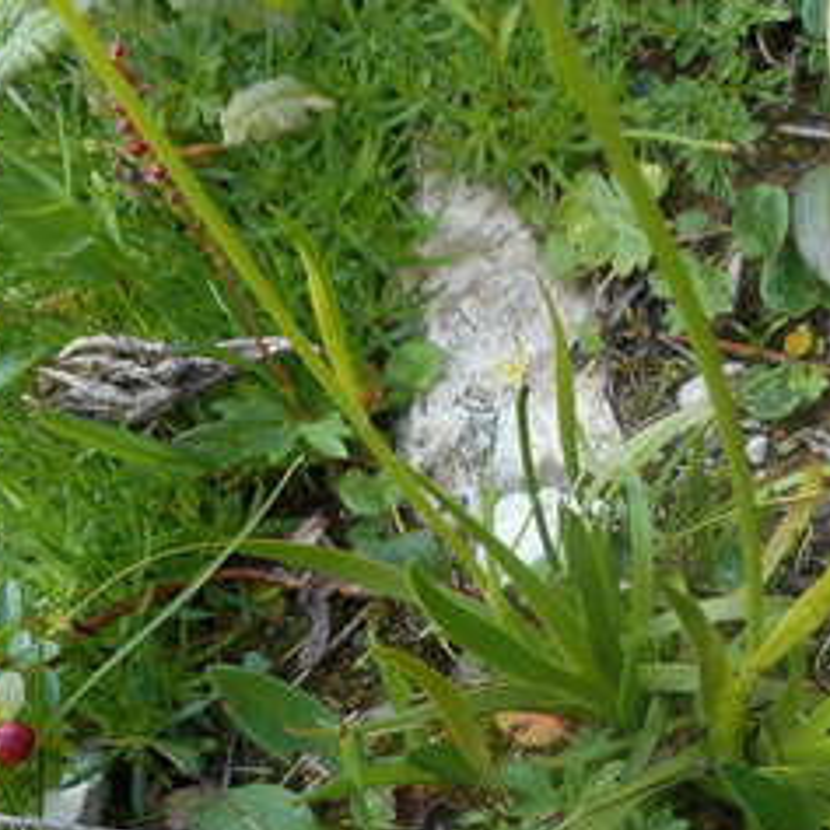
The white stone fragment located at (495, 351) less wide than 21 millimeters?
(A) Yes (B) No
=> (B)
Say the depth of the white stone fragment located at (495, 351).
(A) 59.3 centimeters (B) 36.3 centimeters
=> (B)
